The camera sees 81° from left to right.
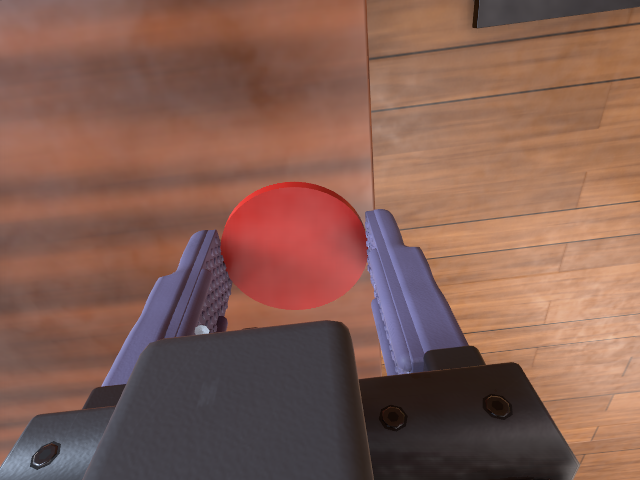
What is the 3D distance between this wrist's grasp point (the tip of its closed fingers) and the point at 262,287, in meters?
0.023

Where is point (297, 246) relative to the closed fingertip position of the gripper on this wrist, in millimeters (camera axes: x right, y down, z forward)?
(1, -1, -6)

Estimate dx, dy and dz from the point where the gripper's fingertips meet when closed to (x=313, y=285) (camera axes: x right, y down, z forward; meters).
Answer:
(0.007, 0.016, 0.005)

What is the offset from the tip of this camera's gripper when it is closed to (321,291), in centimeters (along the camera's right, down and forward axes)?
(1.1, 1.9, 0.7)

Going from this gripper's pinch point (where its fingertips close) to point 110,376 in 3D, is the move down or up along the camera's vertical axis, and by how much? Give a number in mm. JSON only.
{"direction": "down", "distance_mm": 30}

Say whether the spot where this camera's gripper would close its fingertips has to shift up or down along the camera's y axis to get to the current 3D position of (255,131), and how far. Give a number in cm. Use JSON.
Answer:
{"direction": "up", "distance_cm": 6.6}

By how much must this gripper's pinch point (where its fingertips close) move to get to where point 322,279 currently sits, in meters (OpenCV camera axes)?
(0.011, 0.013, 0.003)

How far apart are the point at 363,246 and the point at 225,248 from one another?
0.182 feet

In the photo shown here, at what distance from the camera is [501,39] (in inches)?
37.27

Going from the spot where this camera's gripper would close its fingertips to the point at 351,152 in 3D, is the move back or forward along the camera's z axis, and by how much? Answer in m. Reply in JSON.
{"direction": "forward", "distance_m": 0.069}

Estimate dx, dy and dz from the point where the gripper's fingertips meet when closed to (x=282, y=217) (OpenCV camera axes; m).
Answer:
(-0.004, -0.012, -0.014)

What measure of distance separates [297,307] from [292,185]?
2.30 inches

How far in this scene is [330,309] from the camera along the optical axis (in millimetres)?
293

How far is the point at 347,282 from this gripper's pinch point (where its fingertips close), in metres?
0.027

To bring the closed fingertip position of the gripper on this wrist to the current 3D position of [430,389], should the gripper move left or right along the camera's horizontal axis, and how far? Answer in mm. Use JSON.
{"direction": "right", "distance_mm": 30}

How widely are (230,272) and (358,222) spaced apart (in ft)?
0.187

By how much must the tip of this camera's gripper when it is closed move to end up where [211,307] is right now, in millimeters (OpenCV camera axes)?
(-28, 20, -25)

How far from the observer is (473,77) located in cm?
99.2

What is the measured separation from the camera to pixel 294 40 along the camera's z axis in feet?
0.637

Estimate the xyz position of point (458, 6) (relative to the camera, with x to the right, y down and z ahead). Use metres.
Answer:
(0.333, -0.562, 0.905)
